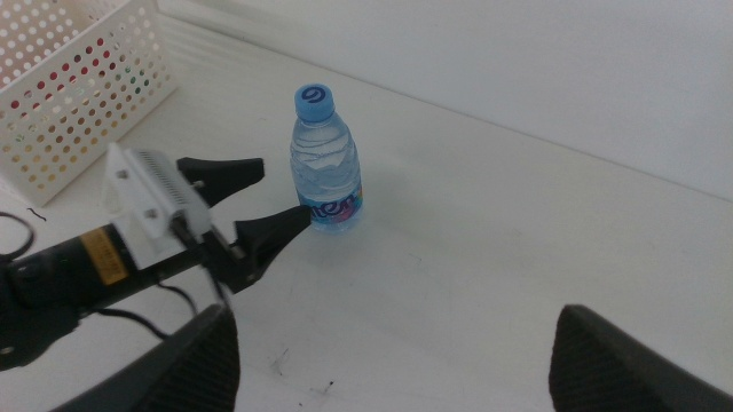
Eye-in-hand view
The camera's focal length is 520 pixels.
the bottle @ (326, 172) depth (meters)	0.469
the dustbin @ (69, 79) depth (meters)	0.533
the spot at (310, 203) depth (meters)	0.501
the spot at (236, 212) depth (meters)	0.564
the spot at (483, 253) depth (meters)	0.523
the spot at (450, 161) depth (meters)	0.601
